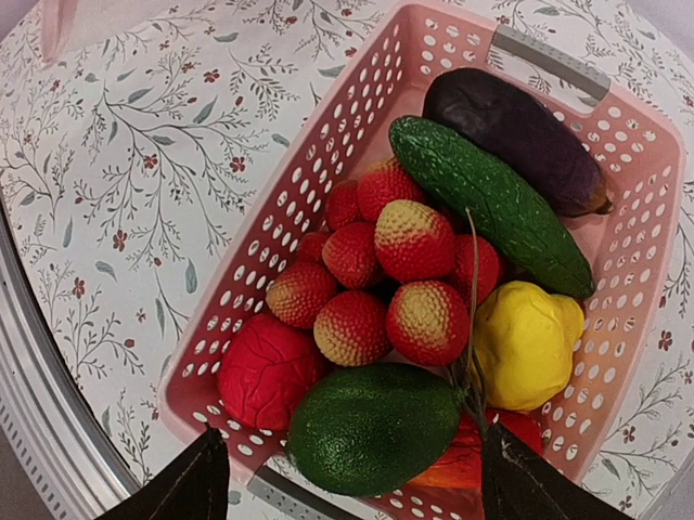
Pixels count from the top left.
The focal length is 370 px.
Operator: From which side of the photo should a sideways-moving cover start so that the green cucumber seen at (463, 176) stays visible longer than the grey handle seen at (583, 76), left or right?
1) left 2) right
Robot: 2
Operator: Which word, left or right, makes 'the grey handle is not to the ___ of the gripper' false from the camera's view?
1) left 2) right
Robot: 2
Operator: Scanning this photo from top to bottom, which do you reach first, the green cucumber or the grey handle?
1) the grey handle 2) the green cucumber
Robot: 1
Operator: If the gripper is at the image centre, which way, right or left, must it move in the image to get away from the green cucumber?
1) left 2) right
Robot: 1
